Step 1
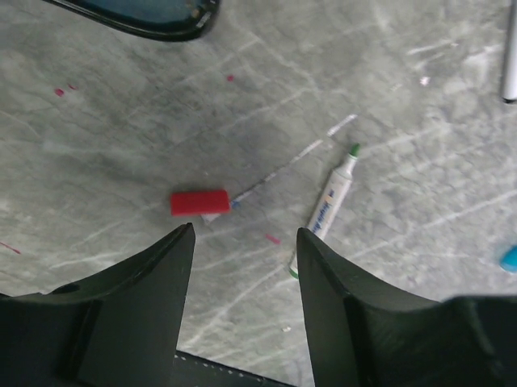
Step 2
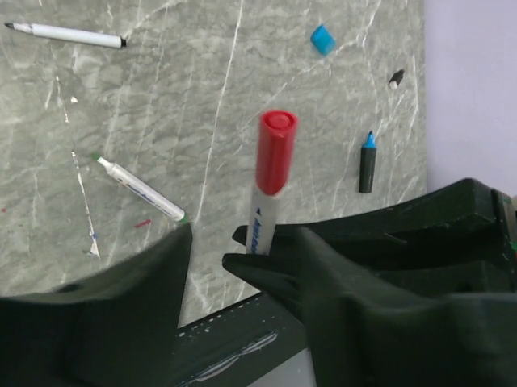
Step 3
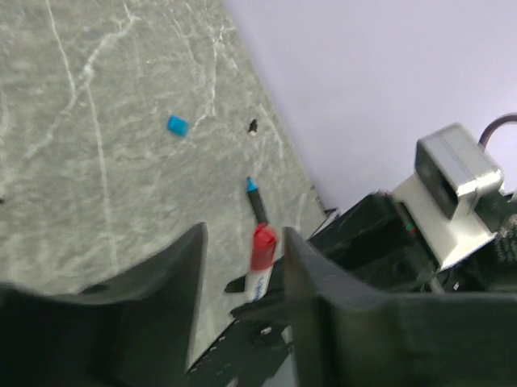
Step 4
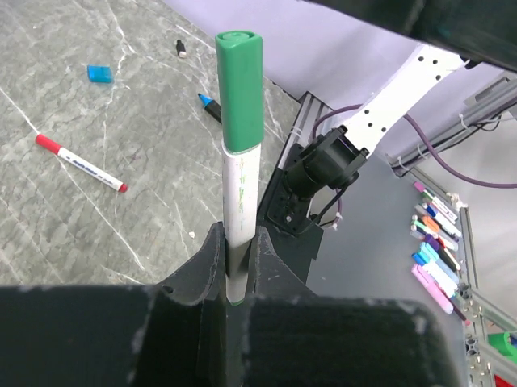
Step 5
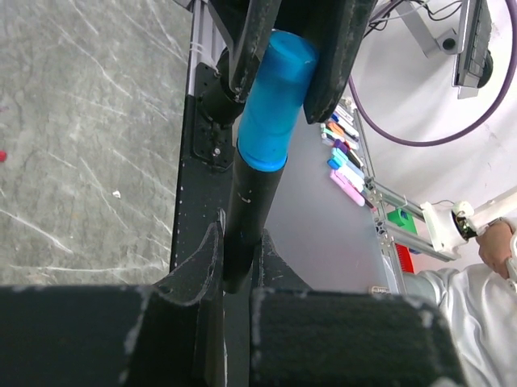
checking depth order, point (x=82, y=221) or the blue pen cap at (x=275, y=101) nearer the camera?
blue pen cap at (x=275, y=101)
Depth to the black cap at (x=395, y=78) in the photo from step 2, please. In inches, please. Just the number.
20.8
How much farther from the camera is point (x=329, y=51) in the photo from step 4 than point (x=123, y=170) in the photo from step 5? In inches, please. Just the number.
11.7
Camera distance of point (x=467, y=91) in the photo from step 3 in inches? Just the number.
21.5
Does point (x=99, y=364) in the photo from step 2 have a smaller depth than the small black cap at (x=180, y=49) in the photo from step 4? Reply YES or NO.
YES
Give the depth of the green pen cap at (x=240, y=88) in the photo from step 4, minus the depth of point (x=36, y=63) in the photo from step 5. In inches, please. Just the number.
-11.0
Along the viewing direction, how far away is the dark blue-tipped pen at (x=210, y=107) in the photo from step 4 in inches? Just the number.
22.0
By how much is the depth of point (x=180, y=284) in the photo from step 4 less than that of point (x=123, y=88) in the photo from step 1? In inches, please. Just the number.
1.8
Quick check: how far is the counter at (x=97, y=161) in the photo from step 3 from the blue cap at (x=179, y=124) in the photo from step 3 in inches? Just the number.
5.7
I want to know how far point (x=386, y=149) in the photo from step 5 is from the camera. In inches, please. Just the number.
52.1
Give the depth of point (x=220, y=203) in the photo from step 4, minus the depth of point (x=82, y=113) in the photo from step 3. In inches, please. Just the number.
2.8
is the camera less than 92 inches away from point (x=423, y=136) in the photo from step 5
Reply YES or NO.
YES
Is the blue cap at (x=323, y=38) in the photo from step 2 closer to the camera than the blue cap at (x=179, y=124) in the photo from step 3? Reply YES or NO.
YES
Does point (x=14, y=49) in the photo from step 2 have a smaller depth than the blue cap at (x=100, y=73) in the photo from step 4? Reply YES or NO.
YES
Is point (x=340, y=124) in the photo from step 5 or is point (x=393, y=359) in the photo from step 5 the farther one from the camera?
point (x=340, y=124) in the photo from step 5
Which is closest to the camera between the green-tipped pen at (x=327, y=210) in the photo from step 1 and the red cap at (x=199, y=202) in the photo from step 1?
red cap
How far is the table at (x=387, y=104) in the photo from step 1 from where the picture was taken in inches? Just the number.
6.8
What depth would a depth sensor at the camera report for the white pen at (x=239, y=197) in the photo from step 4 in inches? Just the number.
4.1
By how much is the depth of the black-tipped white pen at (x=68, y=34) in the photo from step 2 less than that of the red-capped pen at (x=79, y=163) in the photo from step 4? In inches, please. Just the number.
5.3
